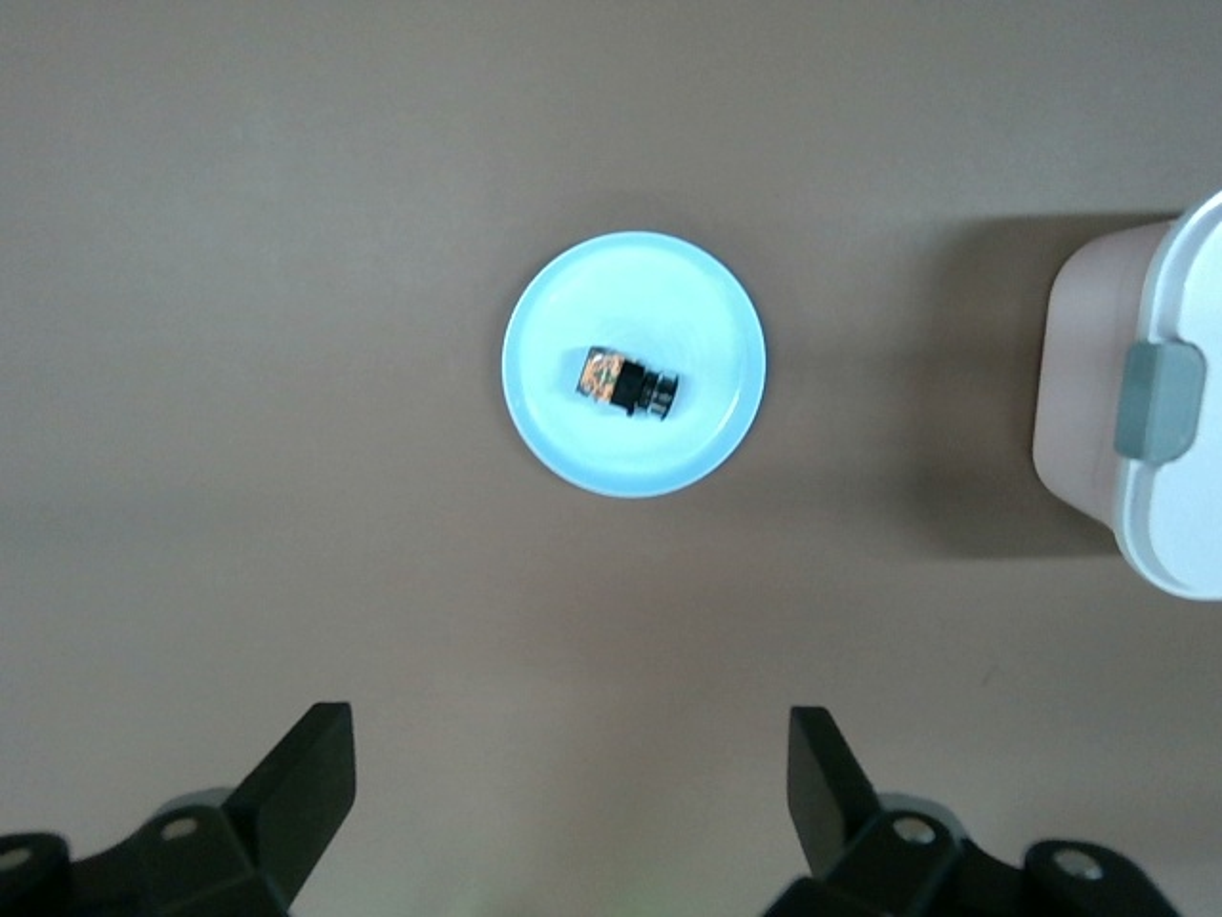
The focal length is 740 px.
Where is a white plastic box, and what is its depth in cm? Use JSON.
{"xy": [1131, 381], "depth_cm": 40.3}
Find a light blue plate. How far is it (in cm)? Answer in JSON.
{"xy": [652, 297], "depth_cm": 52.6}
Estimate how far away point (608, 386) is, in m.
0.511
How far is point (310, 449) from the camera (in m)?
0.550
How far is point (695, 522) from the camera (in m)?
0.571
